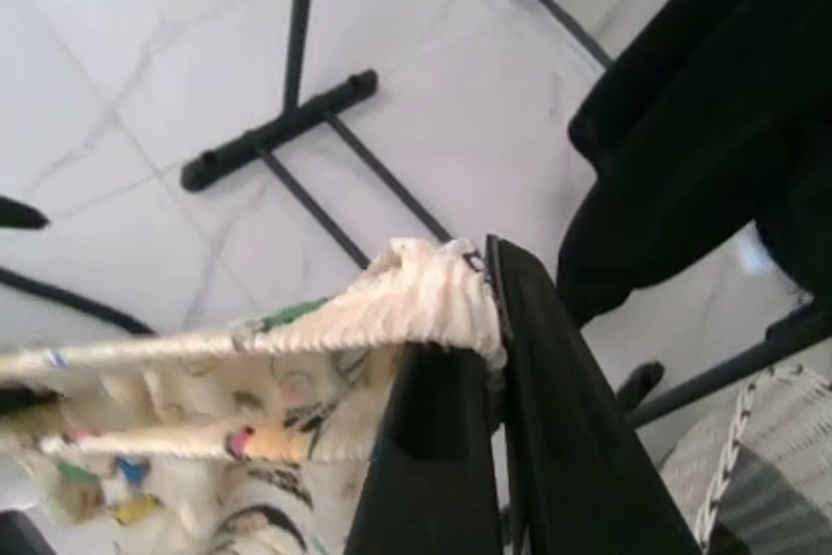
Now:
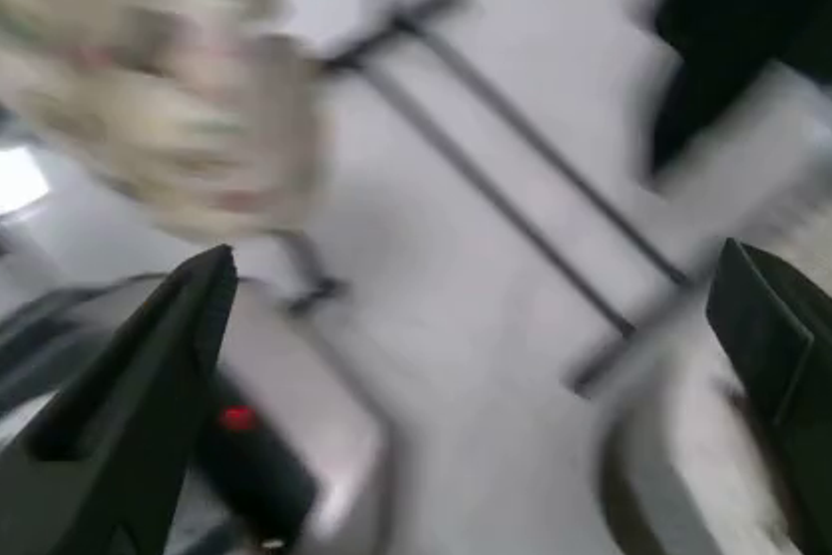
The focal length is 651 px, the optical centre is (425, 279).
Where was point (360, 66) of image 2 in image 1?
[264, 159]
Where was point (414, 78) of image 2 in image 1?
[325, 175]
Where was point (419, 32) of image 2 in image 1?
[333, 122]
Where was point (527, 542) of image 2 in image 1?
out of view
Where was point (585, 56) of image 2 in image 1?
[509, 161]
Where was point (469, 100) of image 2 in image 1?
[386, 203]
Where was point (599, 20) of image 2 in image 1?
[524, 124]
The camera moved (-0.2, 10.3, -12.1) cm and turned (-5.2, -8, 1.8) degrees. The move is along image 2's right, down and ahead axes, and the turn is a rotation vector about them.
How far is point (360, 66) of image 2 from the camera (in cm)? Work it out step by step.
Match in image 1: (264, 159)
Lens distortion: small
With the camera's turn undone = (264, 159) rotated by (5.2, 8, -1.8) degrees = (351, 104)
Parallax in y = 104 - 66 = 38 px
Pixels from centre = 104 - 279 = -175 px
Depth = (focal length * move down - pixels from centre * move ahead) / parallax = (651 * 10.3 - (-175) * (-12.1)) / 38 = (6705.3 - 2117.5) / 38 = 4587.8 / 38 = 120.7 cm
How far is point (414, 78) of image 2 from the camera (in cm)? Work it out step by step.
Match in image 1: (325, 175)
Lens distortion: small
With the camera's turn undone = (325, 175) rotated by (5.2, 8, -1.8) degrees = (412, 117)
Parallax in y = 117 - 78 = 39 px
Pixels from centre = 117 - 279 = -162 px
Depth = (focal length * move down - pixels from centre * move ahead) / parallax = (651 * 10.3 - (-162) * (-12.1)) / 39 = (6705.3 - 1960.2) / 39 = 4745.1 / 39 = 121.7 cm
